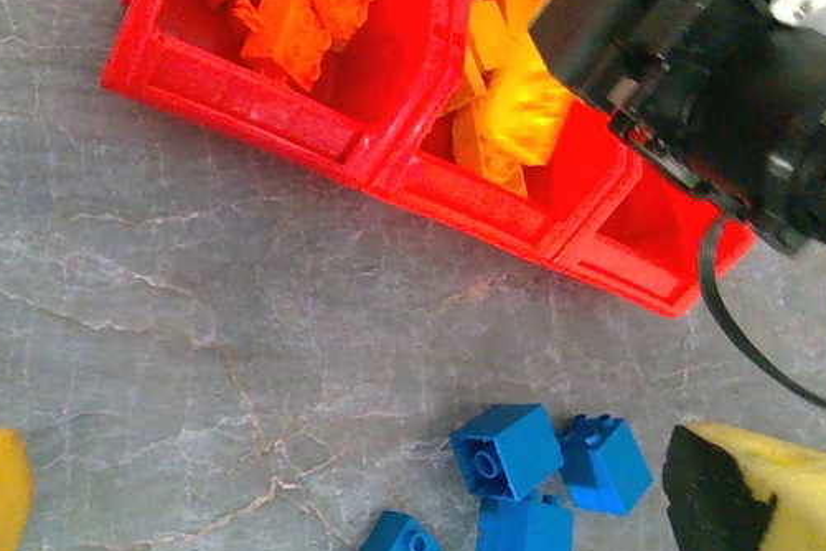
Q1. Grasp planning: width of the blue lego at x=525, y=484, in centimeters? Round it. Write numbers in words.
A1. five centimetres

Q2. Report the depth value at the blue lego at x=525, y=484. [centimeters] Round it. Write numbers in words.
A2. thirty centimetres

